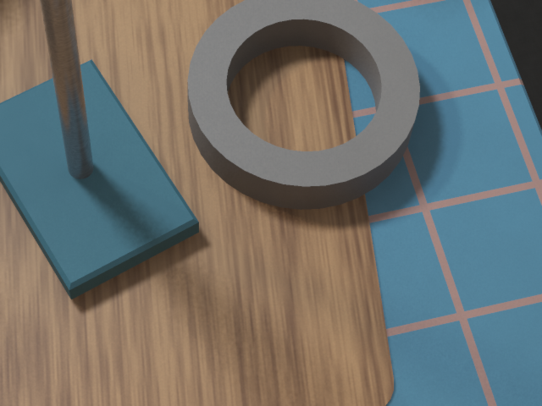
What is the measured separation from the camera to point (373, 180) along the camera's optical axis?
680 millimetres

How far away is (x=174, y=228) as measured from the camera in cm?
65.7

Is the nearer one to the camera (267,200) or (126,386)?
(126,386)

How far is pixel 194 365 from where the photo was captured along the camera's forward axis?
64.2 cm

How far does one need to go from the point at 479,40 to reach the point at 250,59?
0.121 m

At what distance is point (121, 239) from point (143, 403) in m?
0.077

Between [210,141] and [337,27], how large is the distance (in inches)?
3.62

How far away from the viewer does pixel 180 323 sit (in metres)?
0.651

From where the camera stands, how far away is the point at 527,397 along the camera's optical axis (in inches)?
25.37

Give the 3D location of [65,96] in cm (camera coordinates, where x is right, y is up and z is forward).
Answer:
(-8.8, 4.5, 60.0)

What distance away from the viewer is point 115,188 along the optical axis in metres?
0.665

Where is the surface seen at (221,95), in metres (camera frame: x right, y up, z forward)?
(-0.024, 0.052, 0.681)

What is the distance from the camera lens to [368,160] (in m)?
0.668

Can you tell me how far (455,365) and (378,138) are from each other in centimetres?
11.4

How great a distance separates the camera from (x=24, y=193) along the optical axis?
26.04 inches

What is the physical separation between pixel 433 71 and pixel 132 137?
16.1cm

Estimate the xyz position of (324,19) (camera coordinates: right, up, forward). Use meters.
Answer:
(0.027, 0.092, 0.704)

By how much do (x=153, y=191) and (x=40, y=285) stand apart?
0.069 m

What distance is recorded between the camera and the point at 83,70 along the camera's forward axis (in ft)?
2.276
